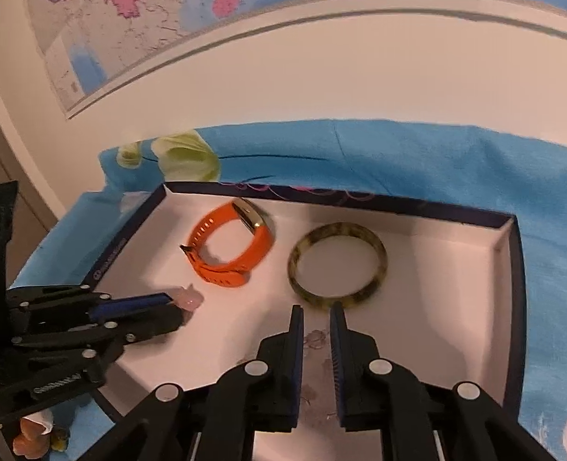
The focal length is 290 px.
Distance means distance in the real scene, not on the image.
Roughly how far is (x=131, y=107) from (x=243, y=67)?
214 millimetres

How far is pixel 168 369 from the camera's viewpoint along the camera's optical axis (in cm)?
15.9

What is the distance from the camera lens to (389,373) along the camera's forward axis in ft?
0.21

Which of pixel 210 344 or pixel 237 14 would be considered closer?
pixel 210 344

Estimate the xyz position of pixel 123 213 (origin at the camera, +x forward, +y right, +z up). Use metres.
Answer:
(0.325, -0.204, 0.023)

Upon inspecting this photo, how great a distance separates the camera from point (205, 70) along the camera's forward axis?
258 millimetres

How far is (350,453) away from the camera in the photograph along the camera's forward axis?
3.97 inches

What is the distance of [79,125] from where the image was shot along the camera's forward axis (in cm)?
45.7

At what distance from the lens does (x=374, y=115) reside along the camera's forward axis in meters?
0.22

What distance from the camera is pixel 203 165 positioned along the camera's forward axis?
326 mm

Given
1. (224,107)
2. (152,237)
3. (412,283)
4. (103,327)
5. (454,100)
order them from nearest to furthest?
(103,327) < (412,283) < (454,100) < (152,237) < (224,107)

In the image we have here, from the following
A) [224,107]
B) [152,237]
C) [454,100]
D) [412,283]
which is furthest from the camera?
[224,107]

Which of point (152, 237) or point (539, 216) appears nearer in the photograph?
point (539, 216)

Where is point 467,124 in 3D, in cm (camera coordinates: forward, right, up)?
(18.1, 14.1, 8.6)

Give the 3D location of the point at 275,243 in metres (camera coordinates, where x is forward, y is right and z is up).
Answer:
(0.203, -0.006, -0.009)

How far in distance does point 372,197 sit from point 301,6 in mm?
162

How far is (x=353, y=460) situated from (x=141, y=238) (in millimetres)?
245

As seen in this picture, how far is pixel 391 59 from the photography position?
0.585 ft

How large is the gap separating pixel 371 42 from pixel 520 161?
0.475 ft

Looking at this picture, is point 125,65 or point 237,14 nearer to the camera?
point 237,14

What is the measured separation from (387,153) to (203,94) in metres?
0.21

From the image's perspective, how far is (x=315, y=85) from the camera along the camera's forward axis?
0.23 metres

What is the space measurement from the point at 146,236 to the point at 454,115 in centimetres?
28.9
